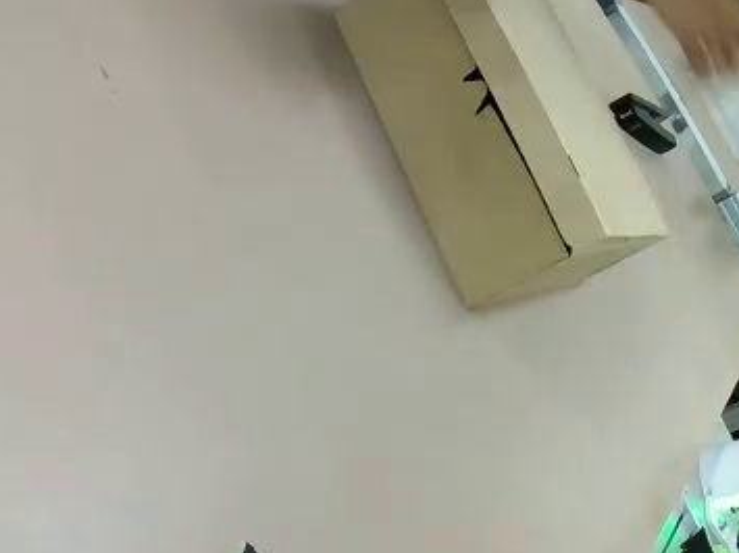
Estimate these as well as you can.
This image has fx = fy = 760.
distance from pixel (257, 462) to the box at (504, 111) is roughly 26 centimetres
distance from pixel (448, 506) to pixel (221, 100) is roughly 26 centimetres
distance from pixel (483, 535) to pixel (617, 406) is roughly 21 centimetres
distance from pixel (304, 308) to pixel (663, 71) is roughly 164 centimetres
